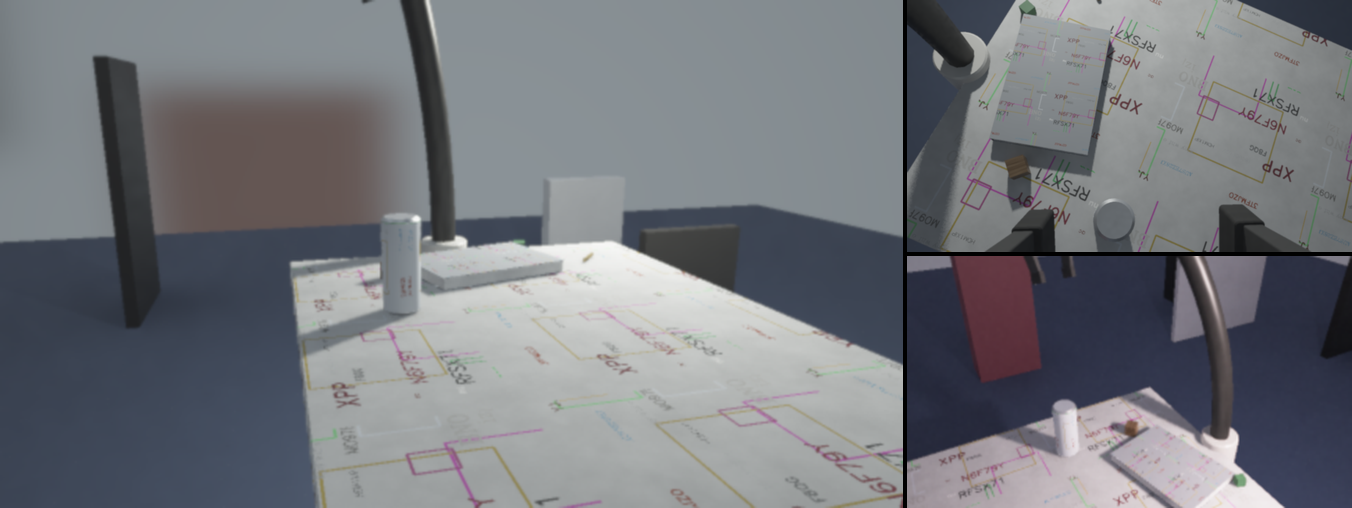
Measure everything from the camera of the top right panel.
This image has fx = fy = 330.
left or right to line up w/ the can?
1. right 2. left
2.
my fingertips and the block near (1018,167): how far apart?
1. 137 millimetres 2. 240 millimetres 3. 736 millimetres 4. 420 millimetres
4.
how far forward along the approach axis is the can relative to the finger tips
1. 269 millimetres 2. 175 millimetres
1.
